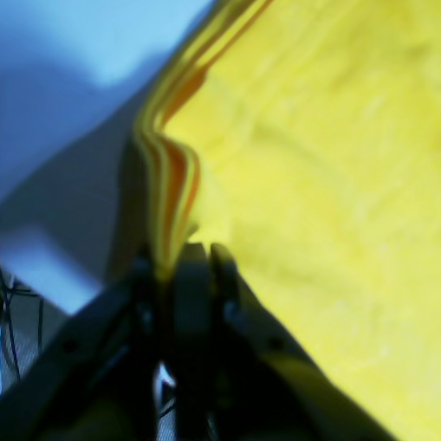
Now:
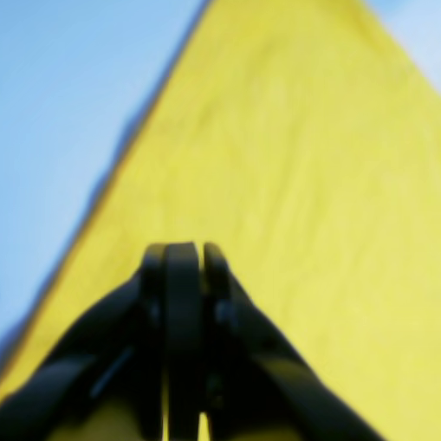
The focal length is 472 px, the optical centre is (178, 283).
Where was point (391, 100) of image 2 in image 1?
out of view
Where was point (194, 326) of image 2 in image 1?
on the gripper
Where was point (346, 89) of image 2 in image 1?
out of view
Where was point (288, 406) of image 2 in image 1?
on the gripper
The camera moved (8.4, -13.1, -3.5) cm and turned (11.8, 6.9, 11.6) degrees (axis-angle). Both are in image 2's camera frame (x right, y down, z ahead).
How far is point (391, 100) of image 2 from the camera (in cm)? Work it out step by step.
Same point in image 1: out of view, so can't triangulate
Depth by eye ≈ 27.6 cm
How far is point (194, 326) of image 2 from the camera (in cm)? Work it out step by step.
Same point in image 1: it moves with the camera, so can't triangulate
Depth by eye ≈ 9.3 cm
